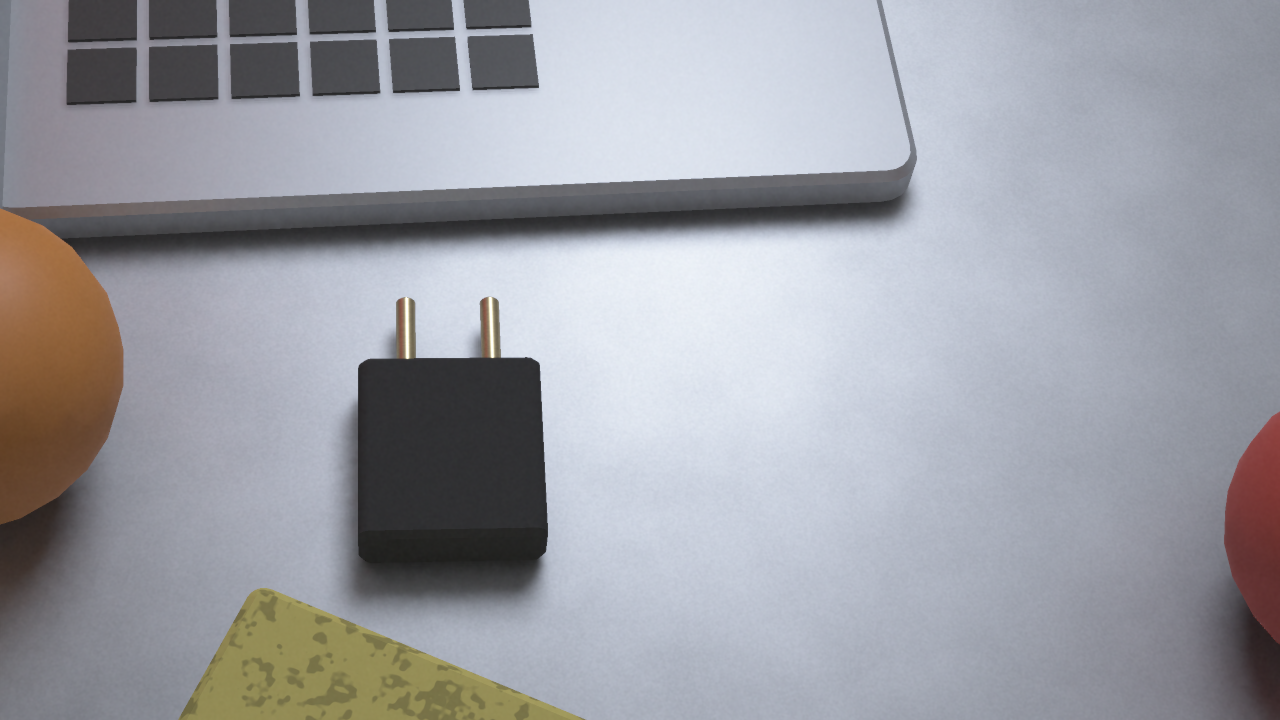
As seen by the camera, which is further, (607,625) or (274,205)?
(274,205)

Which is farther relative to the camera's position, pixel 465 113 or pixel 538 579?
pixel 465 113

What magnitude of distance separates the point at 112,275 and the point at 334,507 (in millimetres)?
80

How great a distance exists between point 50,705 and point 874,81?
243mm

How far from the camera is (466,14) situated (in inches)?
20.80

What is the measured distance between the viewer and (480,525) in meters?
0.454

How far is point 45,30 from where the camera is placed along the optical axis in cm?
51.5

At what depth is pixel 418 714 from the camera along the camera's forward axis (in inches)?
15.84

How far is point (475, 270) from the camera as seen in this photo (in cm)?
50.4

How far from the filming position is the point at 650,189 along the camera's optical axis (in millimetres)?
508

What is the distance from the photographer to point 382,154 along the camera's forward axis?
505 millimetres

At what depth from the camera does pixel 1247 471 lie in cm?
45.0

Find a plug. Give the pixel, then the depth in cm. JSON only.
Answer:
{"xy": [450, 452], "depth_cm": 46.2}

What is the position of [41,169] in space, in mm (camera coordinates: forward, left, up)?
(494, 137, 44)

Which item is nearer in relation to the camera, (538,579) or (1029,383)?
(538,579)

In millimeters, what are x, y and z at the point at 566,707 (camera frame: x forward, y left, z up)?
(448, 15, -72)

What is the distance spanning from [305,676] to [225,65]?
6.85 inches

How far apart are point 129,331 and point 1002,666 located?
208mm
